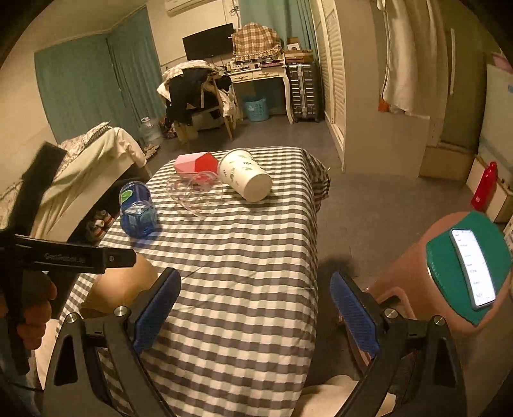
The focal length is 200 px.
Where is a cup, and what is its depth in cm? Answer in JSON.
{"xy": [239, 171], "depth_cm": 30.4}
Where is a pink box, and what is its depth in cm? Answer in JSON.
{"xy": [188, 164], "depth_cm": 37.5}
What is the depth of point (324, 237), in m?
0.894
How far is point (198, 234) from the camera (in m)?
0.293
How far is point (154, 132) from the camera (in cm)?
235.7
